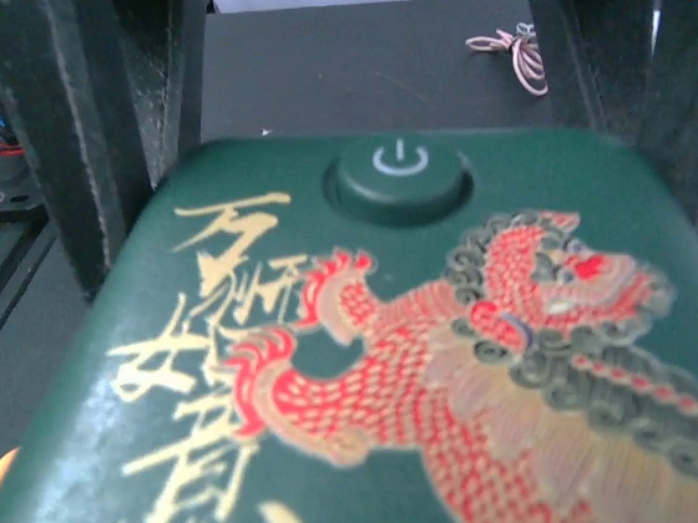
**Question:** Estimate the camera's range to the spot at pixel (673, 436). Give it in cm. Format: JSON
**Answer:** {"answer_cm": 3.0}

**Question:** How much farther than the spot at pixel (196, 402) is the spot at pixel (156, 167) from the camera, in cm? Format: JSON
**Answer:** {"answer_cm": 3.7}

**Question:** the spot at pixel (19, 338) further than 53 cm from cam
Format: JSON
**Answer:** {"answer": false}

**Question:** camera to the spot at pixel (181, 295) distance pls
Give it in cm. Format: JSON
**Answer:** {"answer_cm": 4.2}

